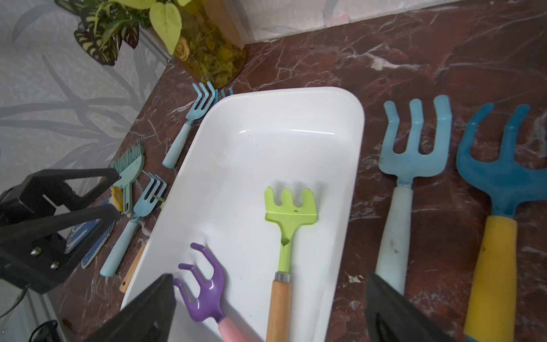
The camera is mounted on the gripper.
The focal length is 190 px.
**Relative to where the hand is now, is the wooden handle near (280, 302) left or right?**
right

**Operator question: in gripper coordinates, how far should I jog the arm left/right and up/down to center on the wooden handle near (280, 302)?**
right by 1.3 cm, down by 12.9 cm

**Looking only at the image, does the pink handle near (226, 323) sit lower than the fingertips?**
yes

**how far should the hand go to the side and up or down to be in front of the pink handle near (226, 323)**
left by 5.0 cm, down by 17.1 cm

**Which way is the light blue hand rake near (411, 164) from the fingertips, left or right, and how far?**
right by 16.5 cm

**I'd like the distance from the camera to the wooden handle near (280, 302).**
21.5 cm

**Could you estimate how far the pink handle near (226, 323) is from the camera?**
23.4 cm

